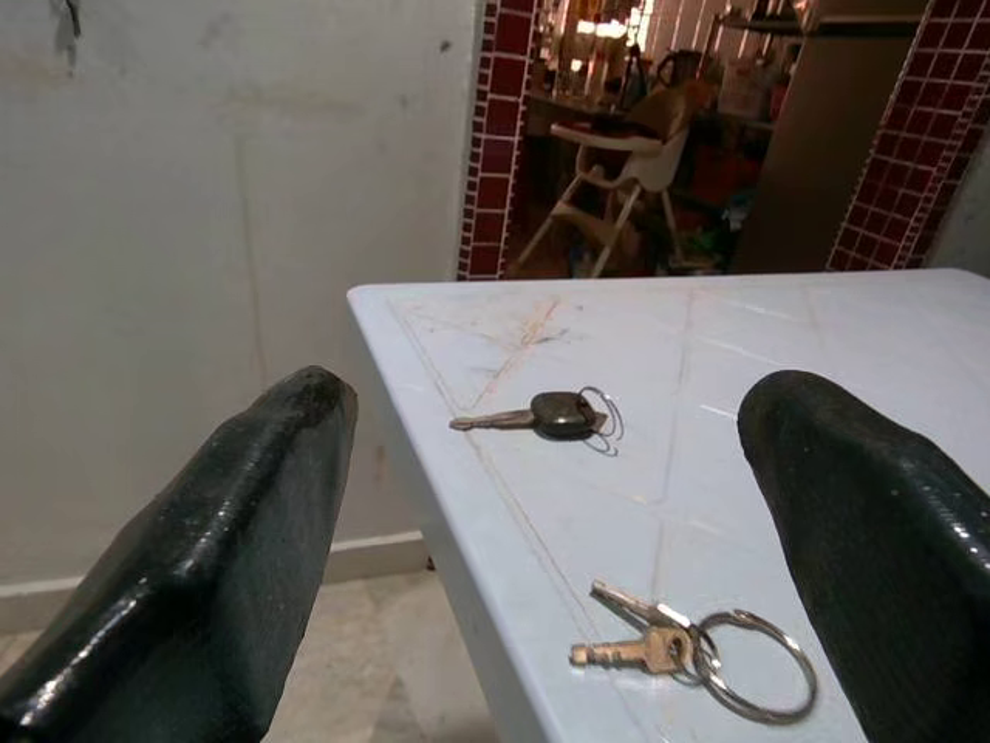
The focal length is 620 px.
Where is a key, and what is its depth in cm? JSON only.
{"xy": [661, 650], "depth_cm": 21.5}
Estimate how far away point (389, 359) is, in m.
0.384
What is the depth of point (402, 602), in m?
1.071
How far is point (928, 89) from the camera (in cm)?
114.1
